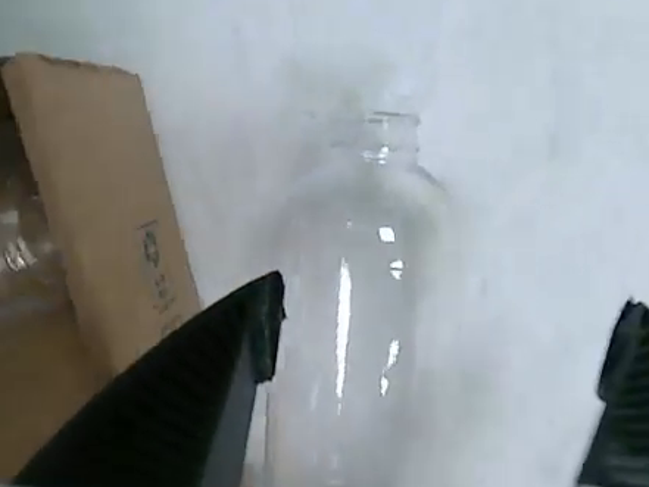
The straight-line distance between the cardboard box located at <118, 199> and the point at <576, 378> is 11.5 cm.
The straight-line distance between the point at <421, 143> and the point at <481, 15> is 3.2 cm.
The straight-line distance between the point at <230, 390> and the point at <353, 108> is 8.1 cm.
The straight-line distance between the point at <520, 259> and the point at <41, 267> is 12.2 cm.
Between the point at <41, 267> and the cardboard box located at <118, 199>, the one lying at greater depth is the point at <41, 267>.
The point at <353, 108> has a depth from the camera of 16.0 cm.
